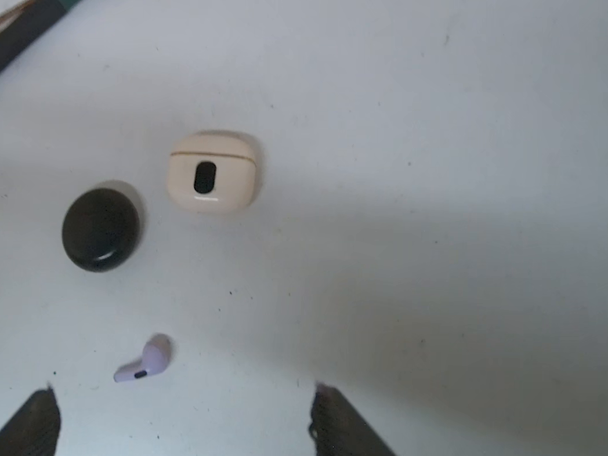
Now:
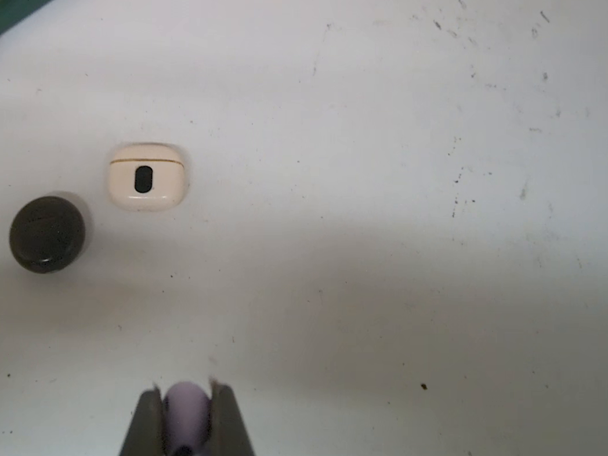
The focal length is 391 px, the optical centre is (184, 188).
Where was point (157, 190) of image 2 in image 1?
[219, 191]
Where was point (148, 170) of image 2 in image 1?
[211, 167]
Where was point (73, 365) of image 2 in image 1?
[116, 376]
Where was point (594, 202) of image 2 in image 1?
out of view
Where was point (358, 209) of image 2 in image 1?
[494, 235]
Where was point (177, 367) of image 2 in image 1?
[227, 400]
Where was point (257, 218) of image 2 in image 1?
[345, 234]
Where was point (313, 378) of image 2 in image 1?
[400, 453]
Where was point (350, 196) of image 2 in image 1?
[482, 217]
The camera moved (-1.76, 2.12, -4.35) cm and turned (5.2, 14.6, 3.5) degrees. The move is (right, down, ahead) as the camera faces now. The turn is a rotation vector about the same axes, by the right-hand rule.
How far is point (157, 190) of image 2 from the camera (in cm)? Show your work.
Same point in image 1: (219, 191)
Lens distortion: small
Without the rotation = (219, 191) rotated by (-5.2, -14.6, -3.5) degrees = (120, 228)
Disparity in y = 228 − 190 = 38 px
Pixels from centre = 228 − 188 = 40 px
Depth = (focal length × move down − pixels from centre × move ahead) / disparity = (391 × 2.12 − 40 × (-4.35)) / 38 = (828.92 − (-174)) / 38 = 1002.92 / 38 = 26.4 cm
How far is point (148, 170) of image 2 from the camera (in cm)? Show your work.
Same point in image 1: (211, 167)
Lens distortion: small
Without the rotation = (211, 167) rotated by (-5.2, -14.6, -3.5) degrees = (110, 204)
Disparity in x = 110 − 148 = -38 px
Pixels from centre = 110 − 184 = -74 px
Depth = (focal length × move right − pixels from centre × move ahead) / disparity = (391 × (-1.76) − (-74) × (-4.35)) / (-38) = (-688.16 − 321.9) / (-38) = -1010.06 / (-38) = 26.6 cm
